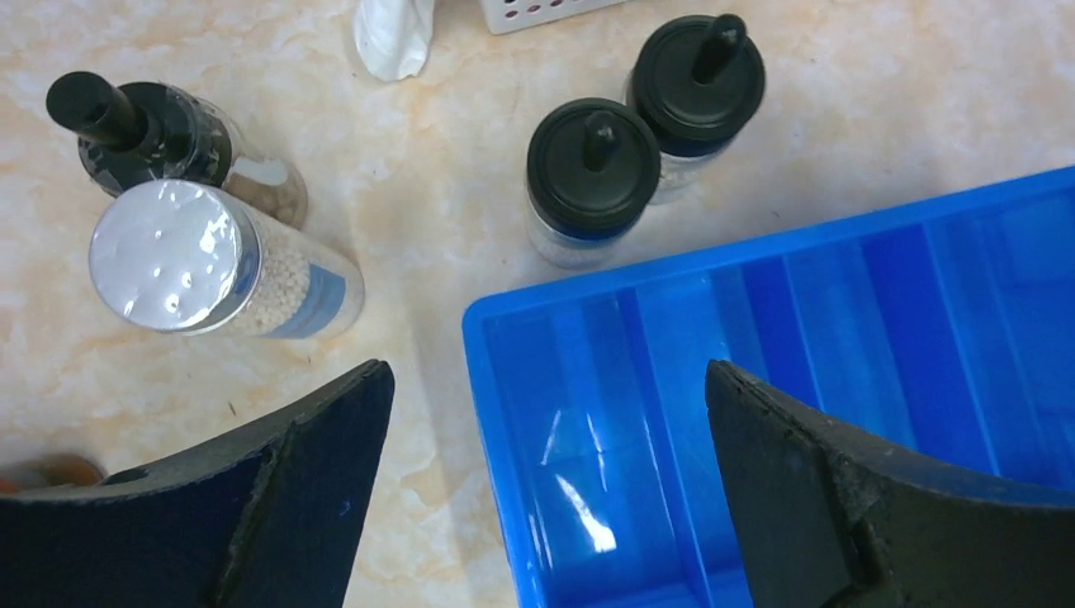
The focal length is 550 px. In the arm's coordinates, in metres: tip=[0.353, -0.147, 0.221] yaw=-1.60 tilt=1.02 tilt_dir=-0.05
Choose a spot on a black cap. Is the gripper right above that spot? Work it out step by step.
Black cap: at (595, 155)
Spot straight below the gripper: (537, 382)
Offset right in the picture ≈ 0.021 m
Offset up in the picture ≈ 0.092 m
Picture right, in the arm's axes = (cos(yaw), sin(yaw)) = (cos(-1.60), sin(-1.60)) = (-0.029, -1.000)
Picture up, in the arm's axes = (-sin(yaw), cos(yaw)) = (1.000, -0.029)
Move = offset right × picture right + offset up × picture up = 0.021 × (-0.029, -1.000) + 0.092 × (1.000, -0.029) = (0.091, -0.024) m
New position = tip + move = (0.353, -0.147) + (0.091, -0.024) = (0.444, -0.171) m
Length of the move = √(0.091² + (-0.024)²) = 0.094 m
Lined up (within 0.02 m)? 0.094 ≥ 0.02, so no
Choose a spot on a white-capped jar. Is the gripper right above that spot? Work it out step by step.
White-capped jar: at (203, 269)
Spot straight below the gripper: (537, 382)
Offset right in the picture ≈ -0.124 m
Offset up in the picture ≈ 0.039 m
Picture right, in the arm's axes = (cos(yaw), sin(yaw)) = (cos(-1.60), sin(-1.60)) = (-0.029, -1.000)
Picture up, in the arm's axes = (-sin(yaw), cos(yaw)) = (1.000, -0.029)
Move = offset right × picture right + offset up × picture up = -0.124 × (-0.029, -1.000) + 0.039 × (1.000, -0.029) = (0.043, 0.123) m
New position = tip + move = (0.353, -0.147) + (0.043, 0.123) = (0.396, -0.024) m
Length of the move = √(0.043² + 0.123²) = 0.130 m
Lined up (within 0.02 m)? 0.130 ≥ 0.02, so no
